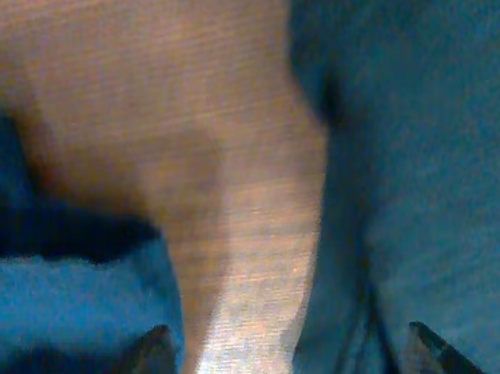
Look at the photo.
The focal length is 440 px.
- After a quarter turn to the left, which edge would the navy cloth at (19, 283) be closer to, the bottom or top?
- Bottom.
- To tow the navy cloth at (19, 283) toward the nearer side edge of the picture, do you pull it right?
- No.
